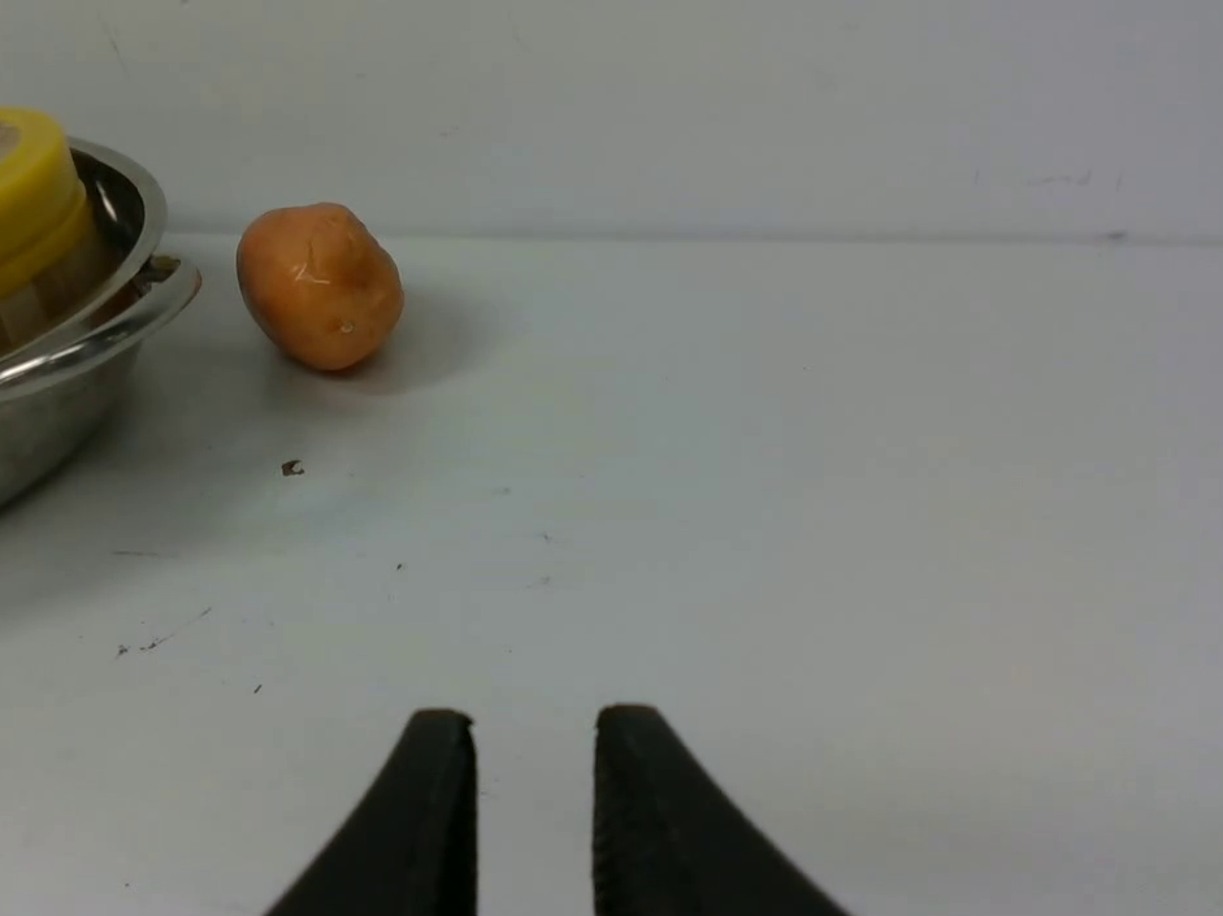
Question: To fix the centring error on the orange potato-like toy, should the camera be rotated right or left?
Answer: left

Question: If this image were split down the middle into two tiles, which tile would lack the orange potato-like toy, right or left?
Answer: right

